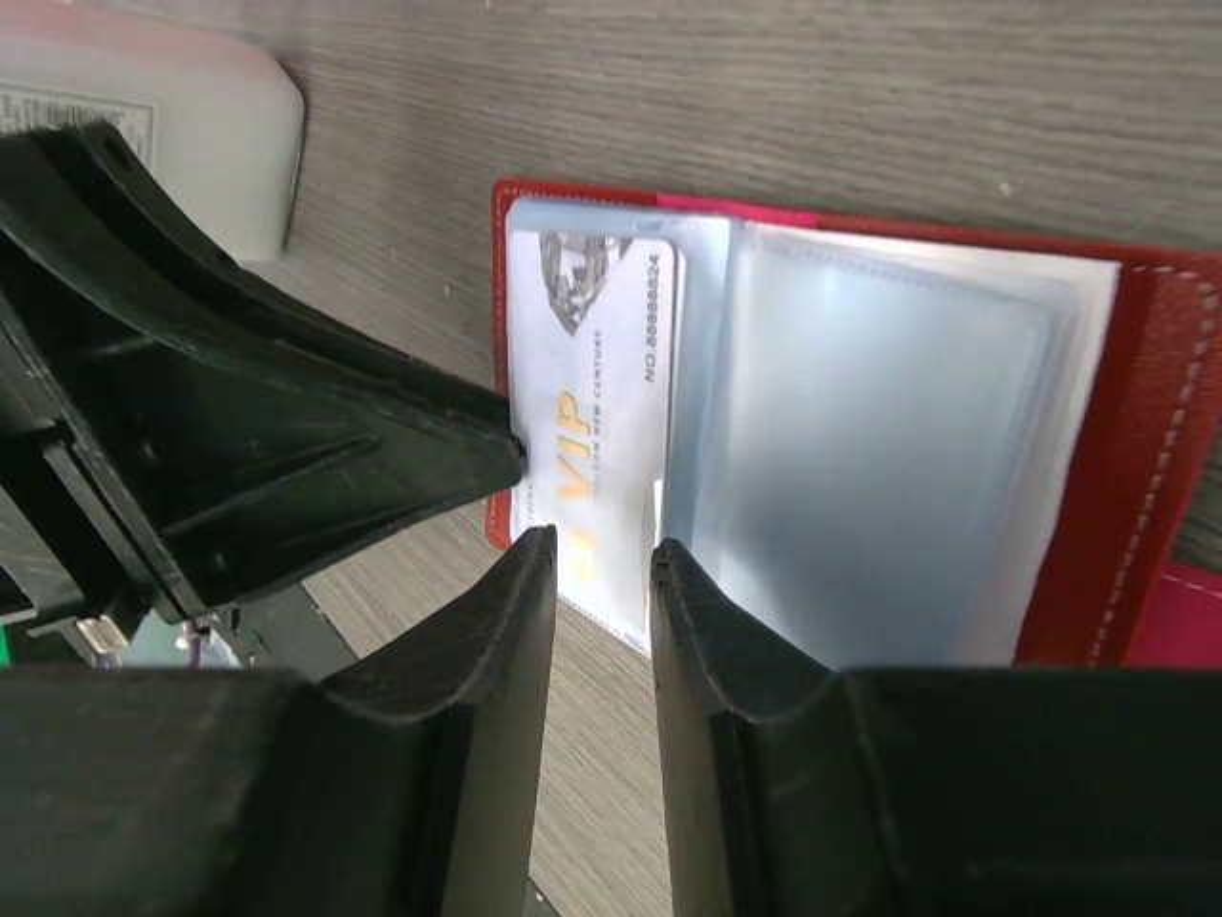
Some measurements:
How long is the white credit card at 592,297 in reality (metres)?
0.087 meters.
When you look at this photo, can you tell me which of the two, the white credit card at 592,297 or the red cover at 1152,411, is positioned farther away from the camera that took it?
The white credit card.
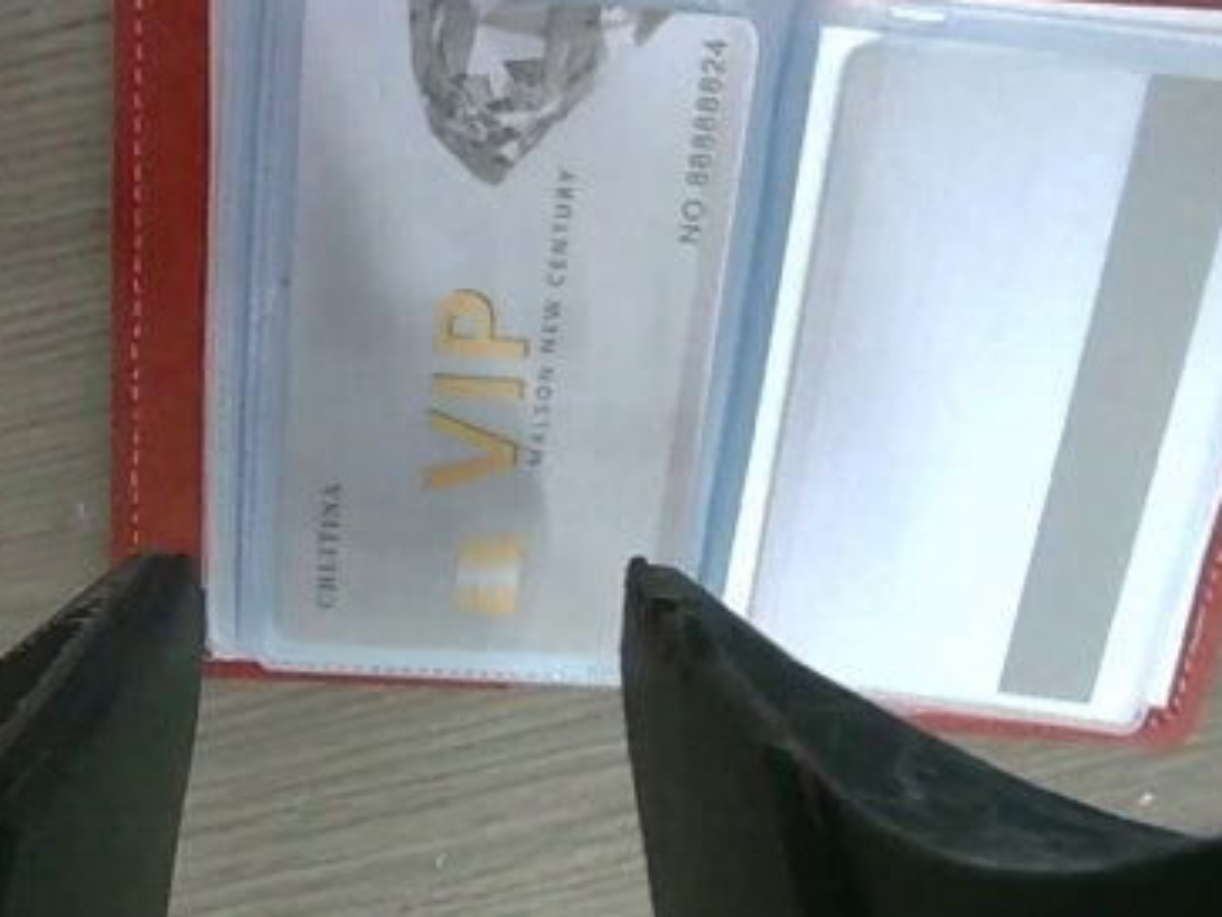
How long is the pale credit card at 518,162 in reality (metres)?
0.086 meters.
